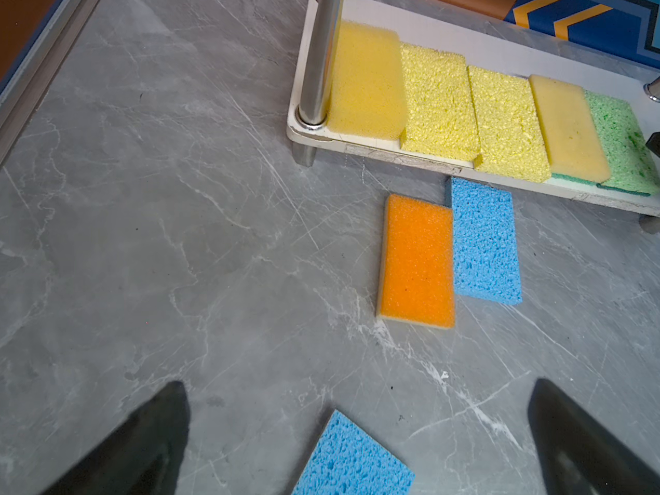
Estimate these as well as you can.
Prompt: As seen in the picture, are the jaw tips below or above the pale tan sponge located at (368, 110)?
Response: Below

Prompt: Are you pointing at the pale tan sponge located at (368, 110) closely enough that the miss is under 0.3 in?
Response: No

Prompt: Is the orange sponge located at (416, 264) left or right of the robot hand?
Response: Right

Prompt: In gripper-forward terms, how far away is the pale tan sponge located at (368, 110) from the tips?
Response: Approximately 0.245 m

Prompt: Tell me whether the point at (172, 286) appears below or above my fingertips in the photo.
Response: Above

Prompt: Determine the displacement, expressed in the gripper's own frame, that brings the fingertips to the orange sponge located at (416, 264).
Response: 0.057 m to the right, 0.110 m down and 0.209 m forward

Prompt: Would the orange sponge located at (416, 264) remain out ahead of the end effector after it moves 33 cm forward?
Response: No

